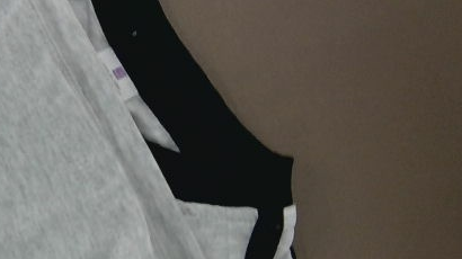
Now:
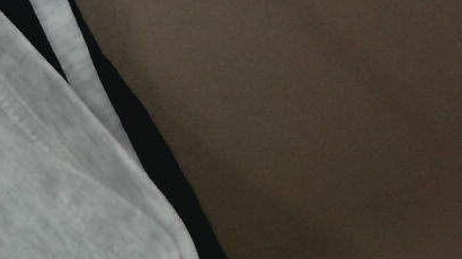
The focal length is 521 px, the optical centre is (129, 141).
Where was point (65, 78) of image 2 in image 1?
out of view
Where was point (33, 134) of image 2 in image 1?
out of view
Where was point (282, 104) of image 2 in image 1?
out of view
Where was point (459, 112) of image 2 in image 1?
out of view
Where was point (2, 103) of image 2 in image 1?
out of view
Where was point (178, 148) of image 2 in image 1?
out of view
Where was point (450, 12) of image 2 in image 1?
out of view
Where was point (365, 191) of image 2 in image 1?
out of view
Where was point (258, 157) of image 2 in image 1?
out of view
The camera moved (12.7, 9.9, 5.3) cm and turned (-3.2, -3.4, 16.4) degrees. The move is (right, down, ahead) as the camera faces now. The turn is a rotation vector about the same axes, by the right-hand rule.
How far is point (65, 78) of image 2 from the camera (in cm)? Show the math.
Match in image 1: out of view, so can't triangulate
Depth by eye ≈ 16.6 cm
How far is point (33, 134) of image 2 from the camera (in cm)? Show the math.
Match in image 1: out of view, so can't triangulate
Depth by eye ≈ 16.6 cm
